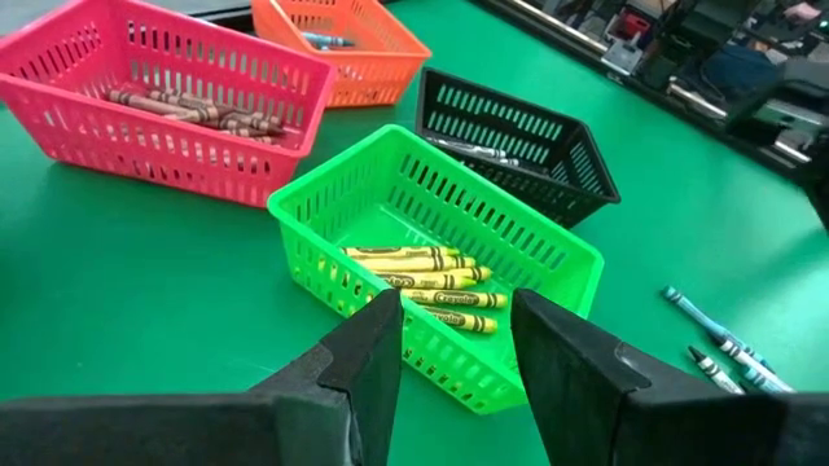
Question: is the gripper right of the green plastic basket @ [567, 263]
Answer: no

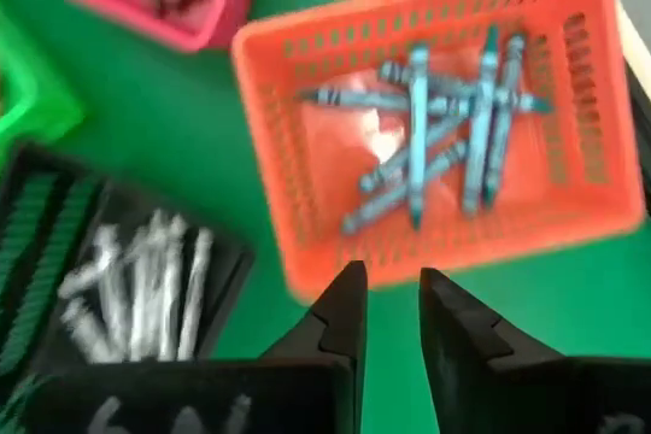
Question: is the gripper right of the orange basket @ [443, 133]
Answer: no

